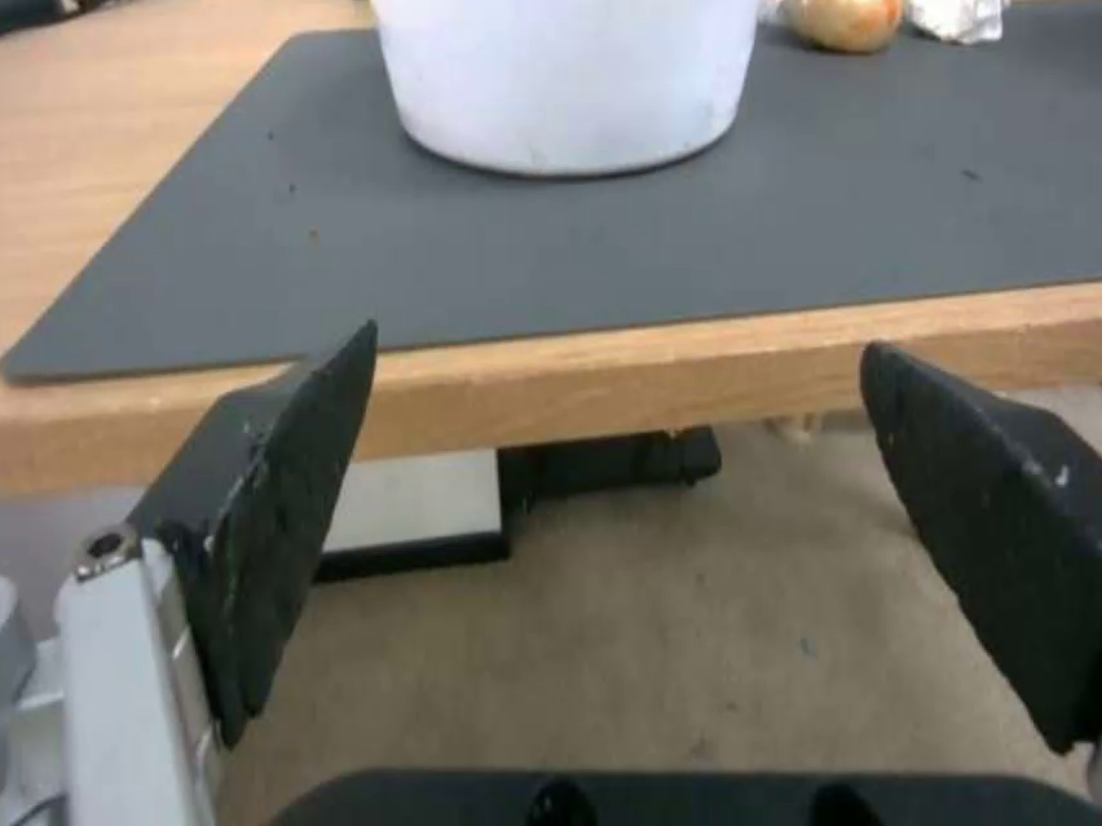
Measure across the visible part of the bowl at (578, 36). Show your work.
True span ≈ 17.5 cm
Endpoints: (378, 36), (754, 36)
Apparent span = 754 − 378 = 376 px
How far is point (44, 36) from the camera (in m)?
0.525
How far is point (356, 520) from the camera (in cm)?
113.1
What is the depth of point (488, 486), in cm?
113.5
